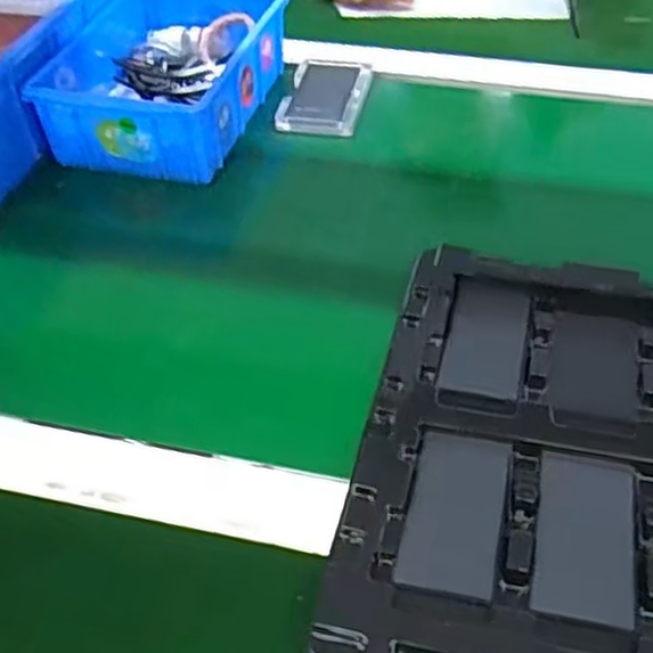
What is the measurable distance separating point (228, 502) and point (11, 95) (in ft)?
1.10

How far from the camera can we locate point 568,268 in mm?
486

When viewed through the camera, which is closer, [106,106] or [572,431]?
[572,431]

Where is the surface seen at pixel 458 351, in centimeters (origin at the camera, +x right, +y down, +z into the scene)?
(7.3, 1.4, 44.9)

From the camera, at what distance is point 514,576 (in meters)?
0.34

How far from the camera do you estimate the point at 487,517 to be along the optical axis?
367 mm

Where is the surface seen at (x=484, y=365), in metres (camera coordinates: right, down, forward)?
(0.087, 0.021, 0.441)

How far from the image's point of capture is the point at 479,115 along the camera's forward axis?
71.9 cm

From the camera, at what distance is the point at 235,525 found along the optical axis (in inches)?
14.90

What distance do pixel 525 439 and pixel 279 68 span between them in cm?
41.0

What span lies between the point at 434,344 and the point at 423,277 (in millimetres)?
55

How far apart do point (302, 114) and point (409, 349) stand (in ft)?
0.85

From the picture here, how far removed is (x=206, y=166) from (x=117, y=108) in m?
0.07

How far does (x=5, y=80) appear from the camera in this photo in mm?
552

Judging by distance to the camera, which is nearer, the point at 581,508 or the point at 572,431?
the point at 581,508

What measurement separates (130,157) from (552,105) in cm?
37.1

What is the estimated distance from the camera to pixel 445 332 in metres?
0.46

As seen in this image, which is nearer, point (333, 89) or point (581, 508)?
point (581, 508)

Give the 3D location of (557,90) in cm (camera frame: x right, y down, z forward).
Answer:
(19.9, -20.2, 70.4)

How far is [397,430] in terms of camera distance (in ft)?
1.33

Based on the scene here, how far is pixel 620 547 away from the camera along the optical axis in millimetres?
354

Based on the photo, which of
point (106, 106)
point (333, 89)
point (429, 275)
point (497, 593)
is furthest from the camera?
point (333, 89)

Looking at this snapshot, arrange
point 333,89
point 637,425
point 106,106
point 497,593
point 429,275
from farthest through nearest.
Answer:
point 333,89 > point 106,106 > point 429,275 > point 637,425 > point 497,593
